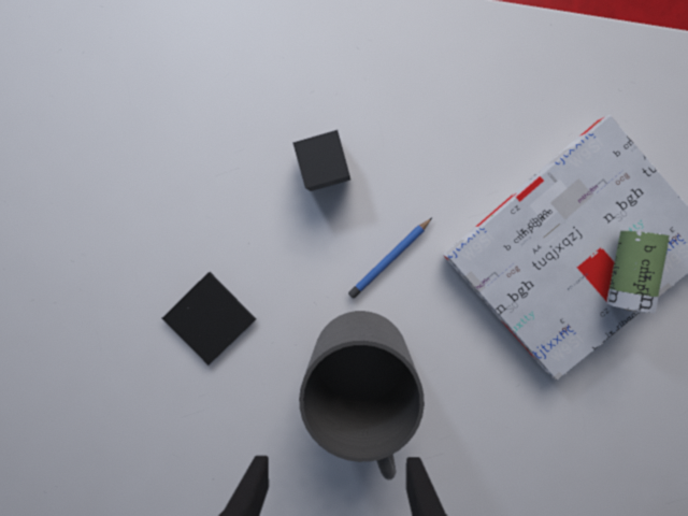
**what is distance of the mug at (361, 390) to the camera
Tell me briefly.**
Depth: 39.9 cm.

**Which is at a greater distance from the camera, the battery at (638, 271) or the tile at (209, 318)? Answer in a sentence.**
I'd go with the tile.

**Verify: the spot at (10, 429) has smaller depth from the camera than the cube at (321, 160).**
no

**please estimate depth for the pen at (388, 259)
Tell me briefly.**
Estimated at 38.4 cm.

